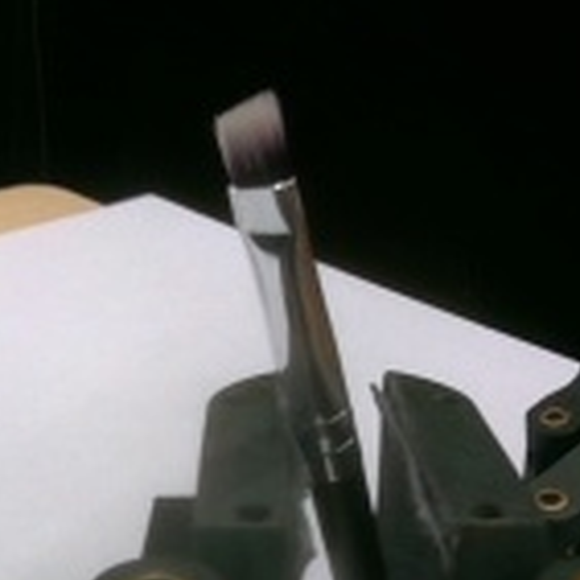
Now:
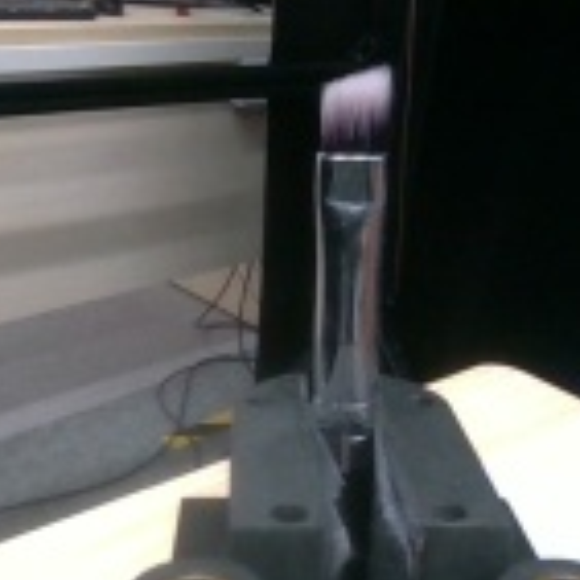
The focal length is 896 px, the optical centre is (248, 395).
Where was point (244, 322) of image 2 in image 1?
out of view
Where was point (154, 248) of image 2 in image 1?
out of view
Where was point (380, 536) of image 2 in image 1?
on the gripper
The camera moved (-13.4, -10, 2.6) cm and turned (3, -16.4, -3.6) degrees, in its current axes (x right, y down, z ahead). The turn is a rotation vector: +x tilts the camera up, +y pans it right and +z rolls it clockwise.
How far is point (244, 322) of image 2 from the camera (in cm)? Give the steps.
In image 1: out of view, so can't triangulate
Depth by eye ≈ 221.4 cm
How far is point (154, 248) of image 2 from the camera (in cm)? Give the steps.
In image 1: out of view, so can't triangulate
Depth by eye ≈ 174.0 cm
